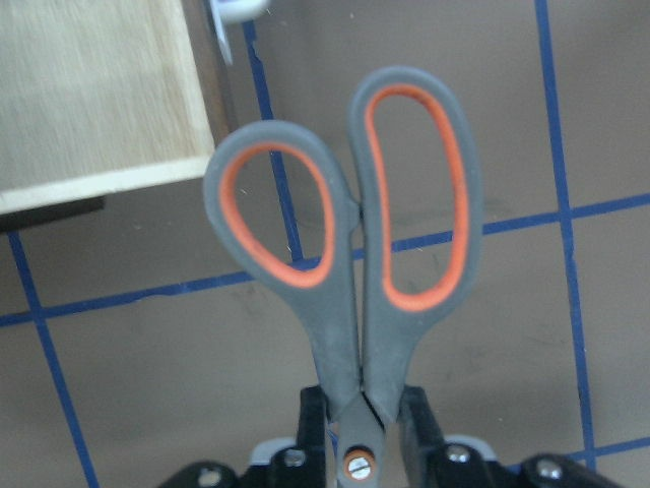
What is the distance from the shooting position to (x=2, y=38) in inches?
10.43

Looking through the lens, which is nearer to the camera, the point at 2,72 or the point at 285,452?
the point at 285,452

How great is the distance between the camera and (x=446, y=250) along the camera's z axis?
42.2 centimetres

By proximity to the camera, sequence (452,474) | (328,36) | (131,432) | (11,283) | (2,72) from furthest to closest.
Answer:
(131,432), (11,283), (328,36), (2,72), (452,474)

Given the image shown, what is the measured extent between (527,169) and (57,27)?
36.4cm

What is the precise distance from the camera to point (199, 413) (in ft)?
1.46

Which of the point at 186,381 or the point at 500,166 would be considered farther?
the point at 186,381

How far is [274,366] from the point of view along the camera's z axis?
43.7 centimetres

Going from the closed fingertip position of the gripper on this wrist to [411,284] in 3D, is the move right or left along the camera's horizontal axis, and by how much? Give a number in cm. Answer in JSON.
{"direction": "right", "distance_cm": 6.3}

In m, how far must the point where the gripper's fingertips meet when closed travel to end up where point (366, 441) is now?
0.01

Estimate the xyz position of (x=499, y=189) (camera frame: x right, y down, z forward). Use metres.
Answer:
(0.148, -0.045, 0.413)

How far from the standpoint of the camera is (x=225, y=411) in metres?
0.44

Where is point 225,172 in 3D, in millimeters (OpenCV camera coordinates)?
(-31, -20, 138)

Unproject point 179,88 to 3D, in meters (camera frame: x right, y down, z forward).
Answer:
(-0.090, -0.090, 0.277)

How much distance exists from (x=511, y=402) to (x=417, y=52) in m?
0.33

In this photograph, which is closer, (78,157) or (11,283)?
(78,157)

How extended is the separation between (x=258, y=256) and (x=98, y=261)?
332 mm

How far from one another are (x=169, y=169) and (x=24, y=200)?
0.242 feet

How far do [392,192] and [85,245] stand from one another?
274 millimetres

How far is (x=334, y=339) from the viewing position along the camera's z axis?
0.14m

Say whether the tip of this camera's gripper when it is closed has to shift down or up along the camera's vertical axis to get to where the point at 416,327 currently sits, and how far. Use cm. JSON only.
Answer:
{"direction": "up", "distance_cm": 3.4}

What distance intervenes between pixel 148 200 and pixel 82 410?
0.21 meters

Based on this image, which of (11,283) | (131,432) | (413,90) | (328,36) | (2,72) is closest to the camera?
(413,90)

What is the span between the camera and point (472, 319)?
17.07 inches

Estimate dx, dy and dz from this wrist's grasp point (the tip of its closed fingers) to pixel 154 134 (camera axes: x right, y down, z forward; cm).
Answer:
(-11.6, -12.4, 12.1)

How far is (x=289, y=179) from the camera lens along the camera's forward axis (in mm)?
408

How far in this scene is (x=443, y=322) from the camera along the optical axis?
434mm
